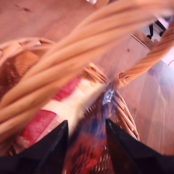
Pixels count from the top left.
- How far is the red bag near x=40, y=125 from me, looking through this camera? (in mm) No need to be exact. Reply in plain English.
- Close to 172 mm.
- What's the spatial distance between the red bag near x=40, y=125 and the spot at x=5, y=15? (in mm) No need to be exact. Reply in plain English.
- Somewhere around 285 mm.
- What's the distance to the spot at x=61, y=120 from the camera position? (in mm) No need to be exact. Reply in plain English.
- The spot at x=61, y=120 sits about 175 mm away.
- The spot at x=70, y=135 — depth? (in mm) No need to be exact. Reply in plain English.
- Maybe 170 mm.
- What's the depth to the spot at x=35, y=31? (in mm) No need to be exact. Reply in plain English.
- 362 mm.
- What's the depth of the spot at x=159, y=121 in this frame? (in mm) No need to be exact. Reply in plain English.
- Somewhere near 414 mm.
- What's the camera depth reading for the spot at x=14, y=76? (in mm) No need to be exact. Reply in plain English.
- The spot at x=14, y=76 sits about 238 mm away.
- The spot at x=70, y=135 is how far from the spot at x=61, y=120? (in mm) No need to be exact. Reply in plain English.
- Approximately 19 mm.
